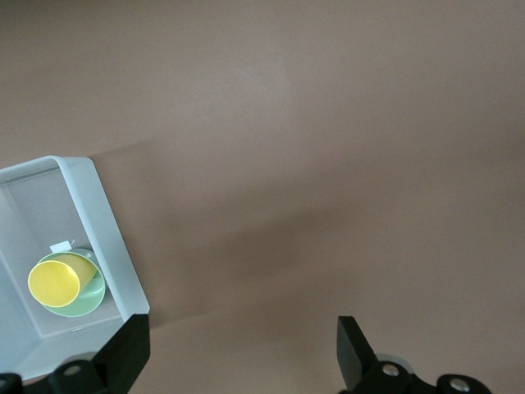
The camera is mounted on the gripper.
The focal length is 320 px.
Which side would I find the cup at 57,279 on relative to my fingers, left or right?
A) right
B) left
B

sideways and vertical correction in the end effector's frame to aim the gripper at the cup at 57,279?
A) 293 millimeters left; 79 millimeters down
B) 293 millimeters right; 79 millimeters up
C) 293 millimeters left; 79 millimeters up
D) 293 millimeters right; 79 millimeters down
A

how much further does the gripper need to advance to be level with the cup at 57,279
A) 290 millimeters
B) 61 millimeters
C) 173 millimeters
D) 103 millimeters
A

